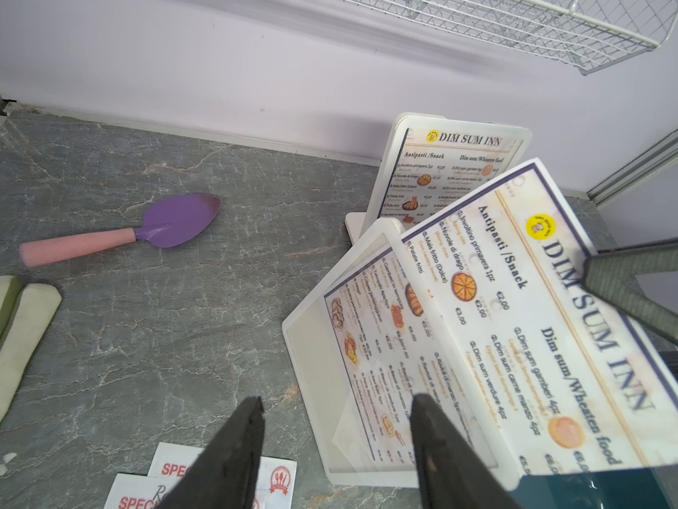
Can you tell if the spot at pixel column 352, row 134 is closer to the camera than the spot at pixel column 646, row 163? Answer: Yes
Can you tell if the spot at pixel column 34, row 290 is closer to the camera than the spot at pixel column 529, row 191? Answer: No
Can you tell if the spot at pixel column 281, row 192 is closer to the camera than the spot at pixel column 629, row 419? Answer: No
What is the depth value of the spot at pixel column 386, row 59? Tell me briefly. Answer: Roughly 435 mm.
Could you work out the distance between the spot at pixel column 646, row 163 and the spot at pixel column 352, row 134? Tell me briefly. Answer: Close to 657 mm.
